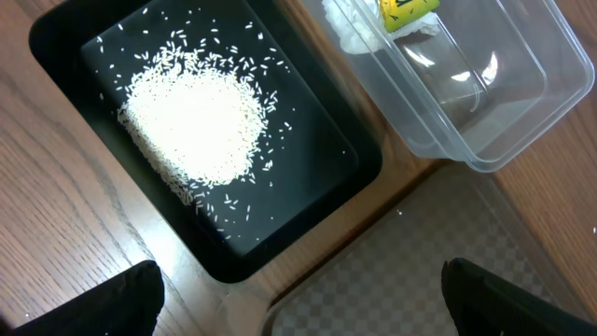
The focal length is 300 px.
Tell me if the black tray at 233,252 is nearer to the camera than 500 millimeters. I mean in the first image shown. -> Yes
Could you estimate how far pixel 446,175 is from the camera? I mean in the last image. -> About 325 millimeters
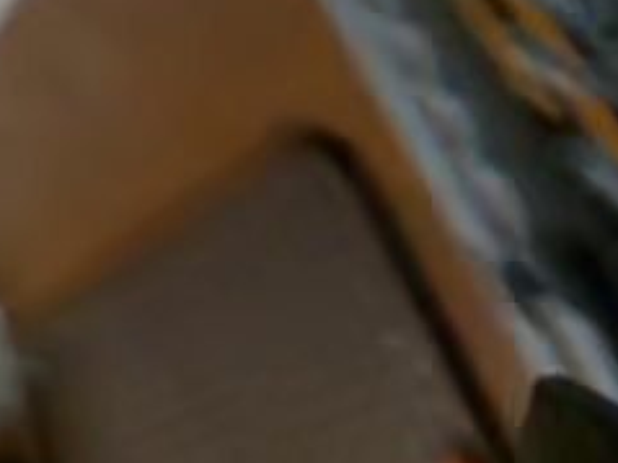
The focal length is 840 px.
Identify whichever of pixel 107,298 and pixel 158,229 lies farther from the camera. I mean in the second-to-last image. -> Pixel 158,229
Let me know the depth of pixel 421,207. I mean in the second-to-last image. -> About 322 millimeters
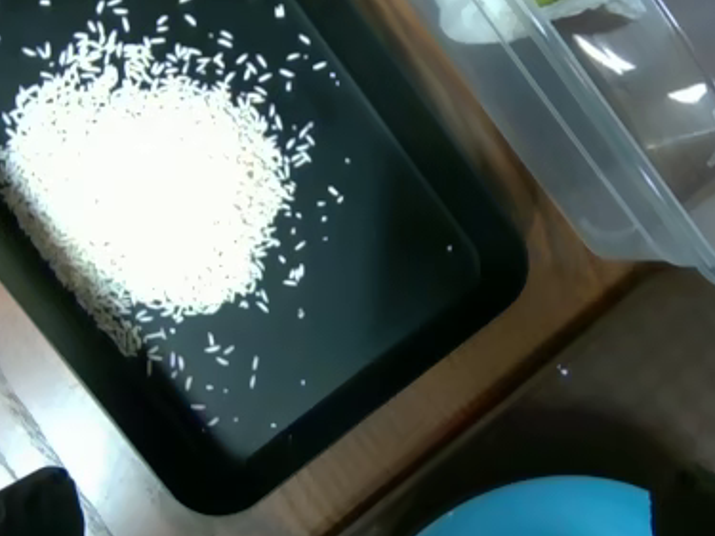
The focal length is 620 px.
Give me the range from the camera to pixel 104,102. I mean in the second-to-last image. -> About 659 millimeters
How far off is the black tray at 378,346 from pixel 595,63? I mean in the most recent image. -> About 185 millimeters
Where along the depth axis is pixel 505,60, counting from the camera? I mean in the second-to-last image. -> About 441 millimeters
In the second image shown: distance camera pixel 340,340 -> About 540 millimeters
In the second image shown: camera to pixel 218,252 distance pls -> About 595 millimeters
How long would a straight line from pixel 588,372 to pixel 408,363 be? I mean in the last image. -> About 97 millimeters
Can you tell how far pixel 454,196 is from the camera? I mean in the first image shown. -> About 327 millimeters
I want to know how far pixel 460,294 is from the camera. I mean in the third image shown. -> About 312 millimeters
